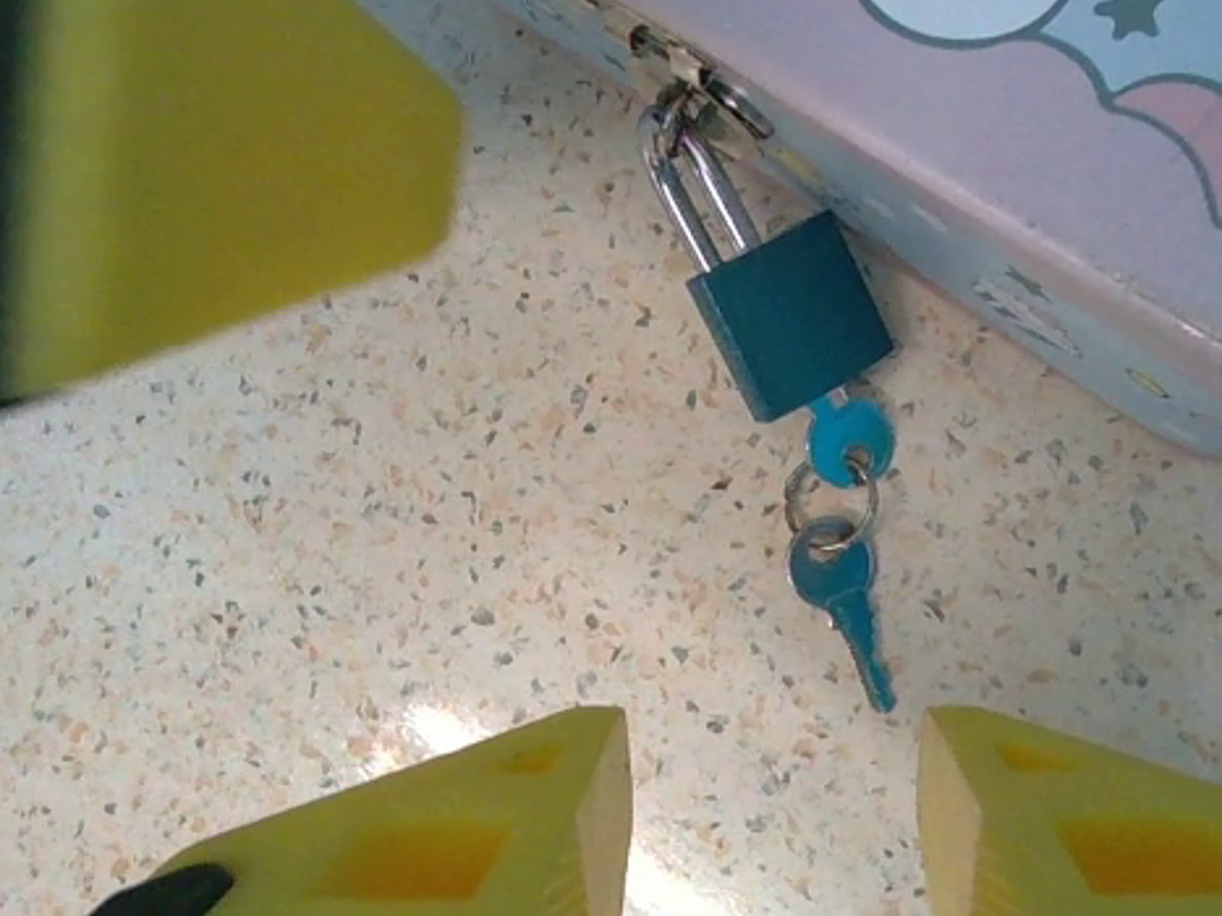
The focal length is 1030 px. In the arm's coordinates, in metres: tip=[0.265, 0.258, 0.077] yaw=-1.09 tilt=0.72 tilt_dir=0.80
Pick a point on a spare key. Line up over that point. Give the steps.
Spare key: at (856, 626)
Going straight down, the gripper lands at: (888, 696)
Offset right in the image ~ -0.005 m
Offset up in the image ~ 0.010 m
Image right, in the arm's axes = (cos(yaw), sin(yaw)) = (cos(-1.09), sin(-1.09)) = (0.462, -0.887)
Image up, in the arm's axes = (-sin(yaw), cos(yaw)) = (0.887, 0.462)
Move = offset right * image right + offset up * image up = -0.005 * (0.462, -0.887) + 0.010 * (0.887, 0.462) = (0.007, 0.009) m
New position = tip + move = (0.265, 0.258) + (0.007, 0.009) = (0.272, 0.267) m
Length of the move = sqrt(0.007**2 + 0.009**2) = 0.011 m
Already lined up (within 0.02 m)? 0.011 < 0.02, so yes
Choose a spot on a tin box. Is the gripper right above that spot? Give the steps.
Tin box: at (1173, 53)
Going straight down, the gripper lands at: (888, 696)
Offset right in the image ~ 0.039 m
Offset up in the image ~ 0.059 m
Image right, in the arm's axes = (cos(yaw), sin(yaw)) = (cos(-1.09), sin(-1.09)) = (0.462, -0.887)
Image up, in the arm's axes = (-sin(yaw), cos(yaw)) = (0.887, 0.462)
Move = offset right * image right + offset up * image up = 0.039 * (0.462, -0.887) + 0.059 * (0.887, 0.462) = (0.070, -0.007) m
New position = tip + move = (0.265, 0.258) + (0.070, -0.007) = (0.335, 0.251) m
Length of the move = sqrt(0.070**2 + (-0.007)**2) = 0.070 m
Lined up (within 0.02 m)? 0.070 >= 0.02, so no
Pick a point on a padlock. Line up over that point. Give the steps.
Padlock: at (786, 317)
Going straight down, the gripper lands at: (888, 696)
Offset right in the image ~ -0.011 m
Offset up in the image ~ 0.055 m
Image right, in the arm's axes = (cos(yaw), sin(yaw)) = (cos(-1.09), sin(-1.09)) = (0.462, -0.887)
Image up, in the arm's axes = (-sin(yaw), cos(yaw)) = (0.887, 0.462)
Move = offset right * image right + offset up * image up = -0.011 * (0.462, -0.887) + 0.055 * (0.887, 0.462) = (0.044, 0.035) m
New position = tip + move = (0.265, 0.258) + (0.044, 0.035) = (0.309, 0.293) m
Length of the move = sqrt(0.044**2 + 0.035**2) = 0.056 m
Already lined up (within 0.02 m)? 0.056 >= 0.02, so no
